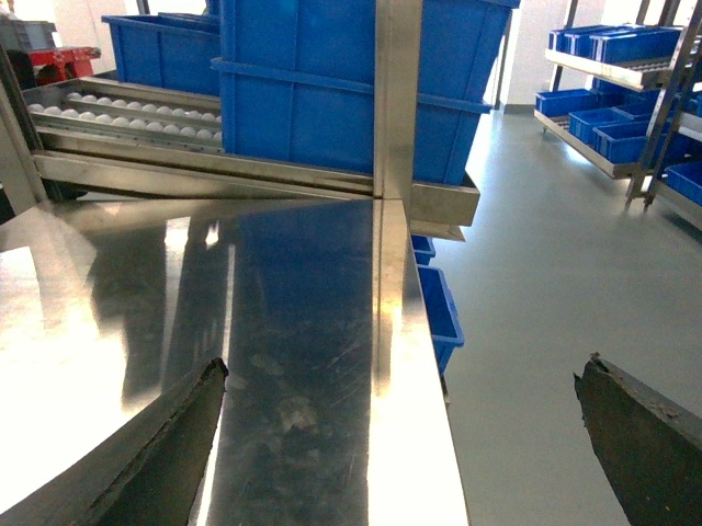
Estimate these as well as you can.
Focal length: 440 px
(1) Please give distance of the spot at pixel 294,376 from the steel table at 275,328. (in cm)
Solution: 7.5
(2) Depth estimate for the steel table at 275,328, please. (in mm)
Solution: 452
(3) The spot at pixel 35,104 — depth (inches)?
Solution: 38.6
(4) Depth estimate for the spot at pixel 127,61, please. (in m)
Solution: 1.172
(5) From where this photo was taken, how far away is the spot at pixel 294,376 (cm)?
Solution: 39.2
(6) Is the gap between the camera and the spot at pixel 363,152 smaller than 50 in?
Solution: Yes
